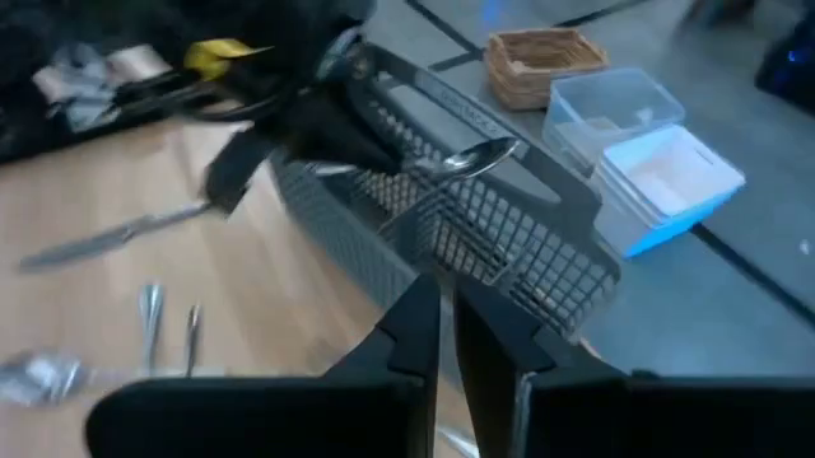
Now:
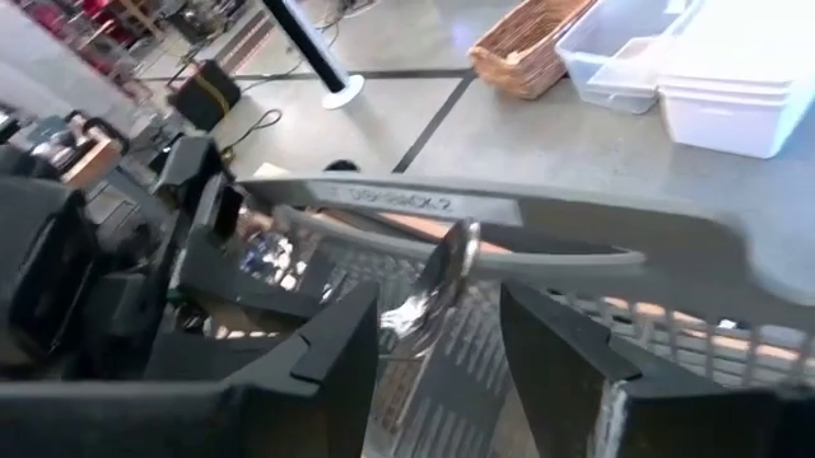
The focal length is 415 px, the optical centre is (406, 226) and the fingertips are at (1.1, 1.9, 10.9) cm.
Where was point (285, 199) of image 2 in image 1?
[393, 71]
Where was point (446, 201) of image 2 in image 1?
[494, 127]
